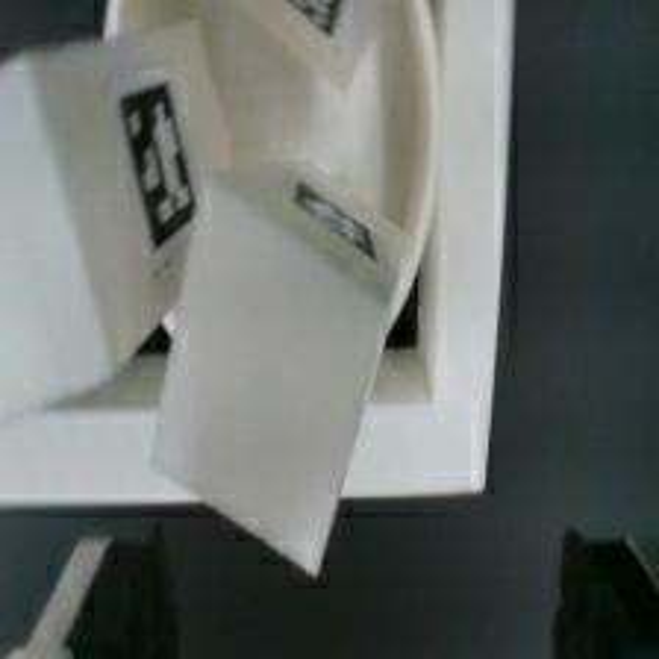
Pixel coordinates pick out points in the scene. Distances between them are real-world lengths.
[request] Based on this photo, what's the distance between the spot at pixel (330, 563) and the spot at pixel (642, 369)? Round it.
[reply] Approximately 14cm
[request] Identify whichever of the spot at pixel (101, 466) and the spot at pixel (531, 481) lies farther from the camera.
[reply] The spot at pixel (531, 481)
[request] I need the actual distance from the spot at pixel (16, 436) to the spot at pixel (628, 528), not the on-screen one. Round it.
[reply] Approximately 24cm
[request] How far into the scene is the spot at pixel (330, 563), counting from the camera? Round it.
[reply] Approximately 21cm
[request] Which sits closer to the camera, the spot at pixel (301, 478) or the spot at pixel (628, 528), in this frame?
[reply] The spot at pixel (301, 478)
